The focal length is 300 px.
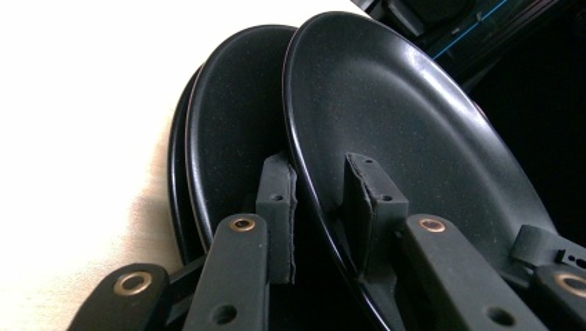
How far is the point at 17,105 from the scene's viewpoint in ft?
0.334

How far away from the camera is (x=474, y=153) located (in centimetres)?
22.7

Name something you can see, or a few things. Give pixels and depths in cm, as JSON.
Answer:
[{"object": "top plate", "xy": [415, 138], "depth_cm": 20.8}]

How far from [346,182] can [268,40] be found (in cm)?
9.0

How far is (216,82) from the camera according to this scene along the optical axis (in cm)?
9.9

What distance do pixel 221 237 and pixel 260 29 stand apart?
115 mm

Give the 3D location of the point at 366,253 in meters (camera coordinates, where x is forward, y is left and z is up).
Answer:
(0.076, -0.019, -0.022)

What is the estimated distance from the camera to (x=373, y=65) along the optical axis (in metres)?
0.209

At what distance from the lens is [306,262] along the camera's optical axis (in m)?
0.090

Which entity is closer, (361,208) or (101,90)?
(361,208)

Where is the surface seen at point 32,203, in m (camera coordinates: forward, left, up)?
(0.091, 0.080, -0.012)

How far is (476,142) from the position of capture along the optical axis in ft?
0.754

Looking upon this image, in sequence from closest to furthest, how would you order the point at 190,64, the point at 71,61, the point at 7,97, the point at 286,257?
1. the point at 286,257
2. the point at 7,97
3. the point at 71,61
4. the point at 190,64

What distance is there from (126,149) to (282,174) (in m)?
0.069

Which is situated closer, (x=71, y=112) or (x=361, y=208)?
(x=361, y=208)

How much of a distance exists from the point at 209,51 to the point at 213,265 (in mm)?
154

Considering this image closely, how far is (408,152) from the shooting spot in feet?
0.649

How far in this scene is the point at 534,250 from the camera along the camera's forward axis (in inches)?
6.91
